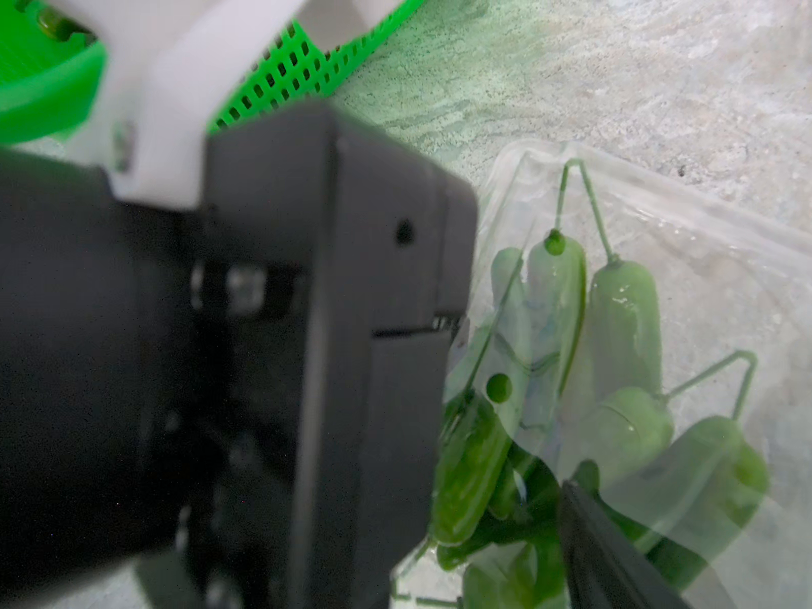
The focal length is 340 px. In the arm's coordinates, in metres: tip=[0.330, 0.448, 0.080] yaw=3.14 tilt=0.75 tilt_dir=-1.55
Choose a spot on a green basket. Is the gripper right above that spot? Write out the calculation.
Green basket: pixel (51, 108)
Spot straight below the gripper: (449, 466)
Offset right in the picture ≈ -0.110 m
Offset up in the picture ≈ 0.096 m
Picture right, in the arm's axes = (cos(yaw), sin(yaw)) = (cos(3.14), sin(3.14)) = (-1.000, 0.002)
Picture up, in the arm's axes = (-sin(yaw), cos(yaw)) = (-0.002, -1.000)
Move = offset right × picture right + offset up × picture up = -0.110 × (-1.000, 0.002) + 0.096 × (-0.002, -1.000) = (0.110, -0.096) m
New position = tip + move = (0.330, 0.448) + (0.110, -0.096) = (0.440, 0.352) m
Distance to move = √(0.110² + (-0.096)²) = 0.146 m
Lined up (within 0.02 m)? 0.146 ≥ 0.02, so no
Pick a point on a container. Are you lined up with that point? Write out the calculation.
Container: pixel (758, 290)
Spot straight below the gripper: (449, 466)
Offset right in the picture ≈ 0.157 m
Offset up in the picture ≈ 0.078 m
Picture right, in the arm's axes = (cos(yaw), sin(yaw)) = (cos(3.14), sin(3.14)) = (-1.000, 0.002)
Picture up, in the arm's axes = (-sin(yaw), cos(yaw)) = (-0.002, -1.000)
Move = offset right × picture right + offset up × picture up = 0.157 × (-1.000, 0.002) + 0.078 × (-0.002, -1.000) = (-0.157, -0.078) m
New position = tip + move = (0.330, 0.448) + (-0.157, -0.078) = (0.173, 0.370) m
Distance to move = √((-0.157)² + (-0.078)²) = 0.175 m
Lined up (within 0.02 m)? 0.175 ≥ 0.02, so no
